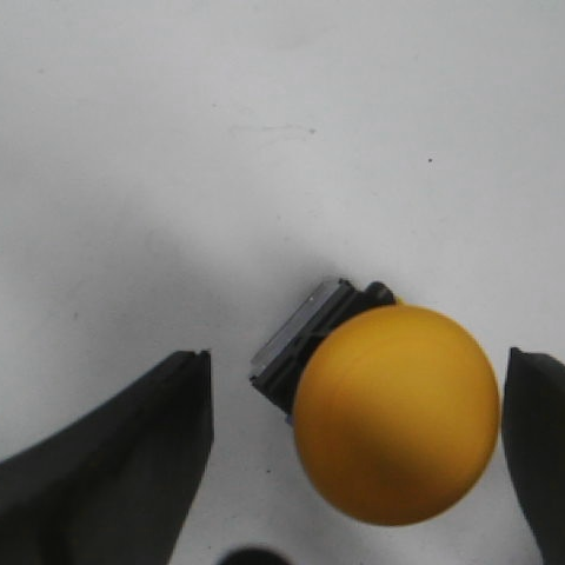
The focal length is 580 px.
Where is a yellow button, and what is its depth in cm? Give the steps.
Position in the image: (397, 409)
Edges: (396, 305), (396, 524)
Size in the image = 524 - 305 = 219 px
Physical size ≈ 3.8 cm
Depth = focal length × physical size / size in the image = 580 × 3.8 / 219 = 10.1 cm
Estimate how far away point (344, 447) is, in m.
0.099
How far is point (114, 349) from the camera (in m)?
0.161
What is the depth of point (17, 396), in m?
0.154
